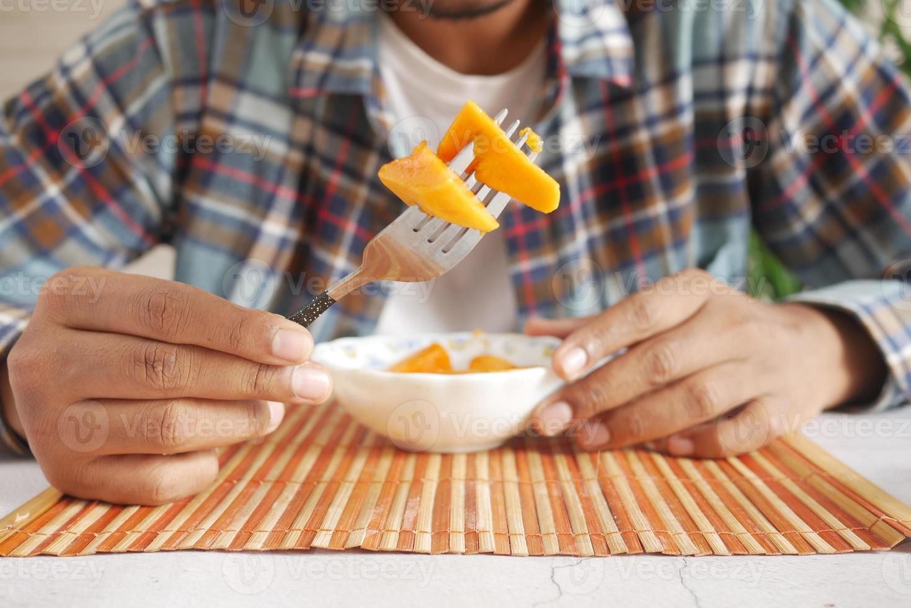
i need the depth for the yellow mango piece at column 435, row 190
I need it in inches. 16.9
The white bowl at column 441, row 394 is how far from the camera? I need it in inches. 19.3
Find the distance between the yellow mango piece at column 435, row 190 and the silver fork at column 417, row 241. I need it in inches. 1.1
What's the camera's distance to the silver fork at column 417, row 241? I need it in inches. 17.6
Is the surface at column 641, row 406 less than 40 inches away from where the picture was taken? yes
I'd like to know the distance between the white bowl at column 441, row 394 and the surface at column 858, row 347. I need it in inches. 10.9
